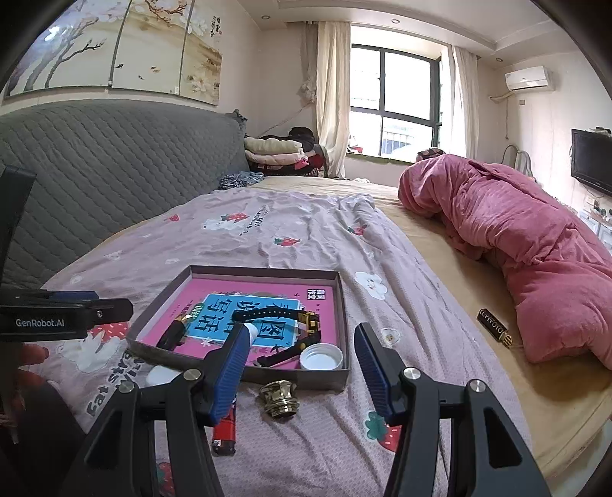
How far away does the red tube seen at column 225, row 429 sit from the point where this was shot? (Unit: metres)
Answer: 0.185 m
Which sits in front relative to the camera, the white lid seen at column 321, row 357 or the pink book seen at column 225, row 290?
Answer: the white lid
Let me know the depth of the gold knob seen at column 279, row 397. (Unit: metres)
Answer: 0.214 m
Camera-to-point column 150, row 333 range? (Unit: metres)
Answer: 0.298 m
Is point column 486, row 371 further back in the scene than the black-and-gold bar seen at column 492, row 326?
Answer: no
